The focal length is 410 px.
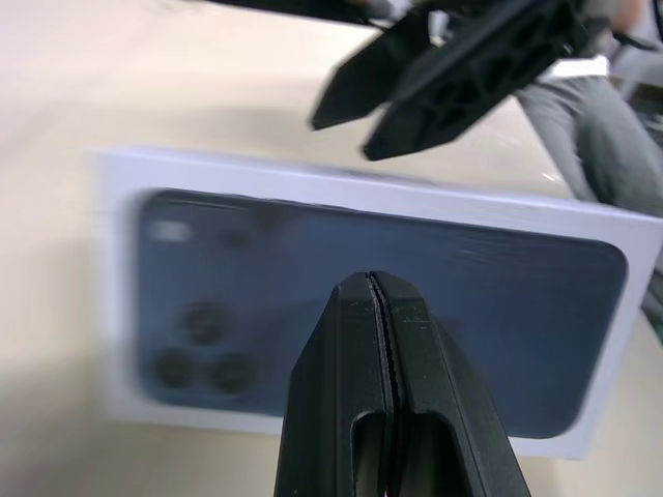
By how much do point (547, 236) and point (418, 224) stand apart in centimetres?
3.7

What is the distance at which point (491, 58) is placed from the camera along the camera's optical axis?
12.1 cm

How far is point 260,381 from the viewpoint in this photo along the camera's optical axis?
120mm

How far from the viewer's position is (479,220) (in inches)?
4.47

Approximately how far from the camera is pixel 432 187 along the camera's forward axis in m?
0.114

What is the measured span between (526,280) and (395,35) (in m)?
0.125

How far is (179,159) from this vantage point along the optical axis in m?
0.109

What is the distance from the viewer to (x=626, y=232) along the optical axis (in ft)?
0.368

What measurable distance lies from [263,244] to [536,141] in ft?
1.067

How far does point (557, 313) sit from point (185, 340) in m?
0.109

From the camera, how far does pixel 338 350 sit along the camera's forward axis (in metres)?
0.066

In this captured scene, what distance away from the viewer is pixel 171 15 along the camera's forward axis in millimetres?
432

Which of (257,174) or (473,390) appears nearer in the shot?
(473,390)

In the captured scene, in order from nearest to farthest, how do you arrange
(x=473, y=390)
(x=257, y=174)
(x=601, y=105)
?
(x=473, y=390) → (x=257, y=174) → (x=601, y=105)

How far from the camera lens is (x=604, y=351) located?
0.123 meters

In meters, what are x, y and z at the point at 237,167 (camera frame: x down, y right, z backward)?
(-0.022, -0.025, -0.109)

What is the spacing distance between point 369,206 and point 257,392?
0.209 ft

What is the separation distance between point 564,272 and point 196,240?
4.11 inches

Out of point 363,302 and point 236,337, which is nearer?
point 363,302

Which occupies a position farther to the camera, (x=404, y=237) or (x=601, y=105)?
(x=601, y=105)

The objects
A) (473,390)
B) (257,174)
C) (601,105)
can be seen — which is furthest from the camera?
(601,105)

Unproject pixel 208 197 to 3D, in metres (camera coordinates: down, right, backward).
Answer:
(-0.014, -0.033, -0.111)

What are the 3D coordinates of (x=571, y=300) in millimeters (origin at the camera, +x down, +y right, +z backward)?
(15, 70, -118)
